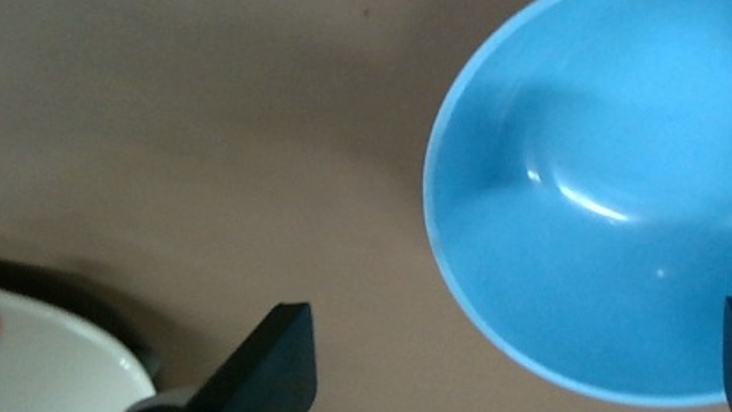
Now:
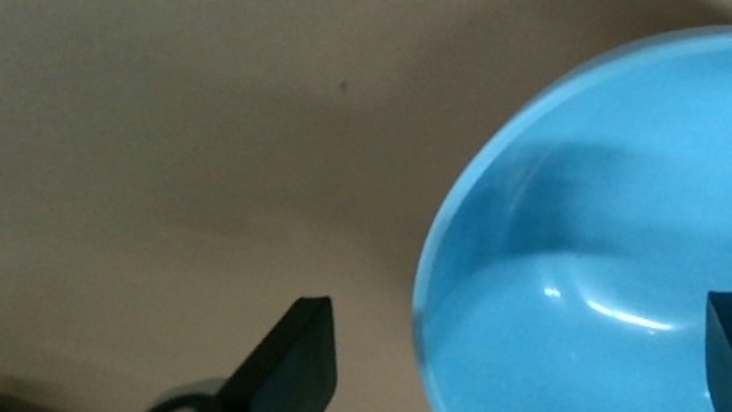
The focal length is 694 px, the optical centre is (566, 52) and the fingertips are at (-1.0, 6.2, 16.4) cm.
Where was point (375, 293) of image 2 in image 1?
[391, 195]
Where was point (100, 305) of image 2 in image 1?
[158, 200]
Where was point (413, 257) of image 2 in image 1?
[419, 165]
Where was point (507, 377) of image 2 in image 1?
[509, 260]
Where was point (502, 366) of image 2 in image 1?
[504, 251]
